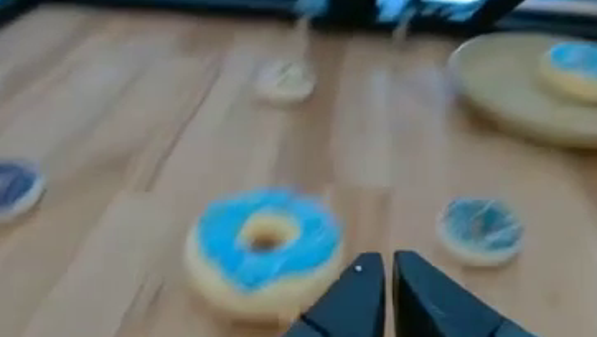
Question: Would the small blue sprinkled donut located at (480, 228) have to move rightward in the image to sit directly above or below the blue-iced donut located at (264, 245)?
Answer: no

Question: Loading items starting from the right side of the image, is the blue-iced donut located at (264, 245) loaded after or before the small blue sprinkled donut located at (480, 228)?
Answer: after

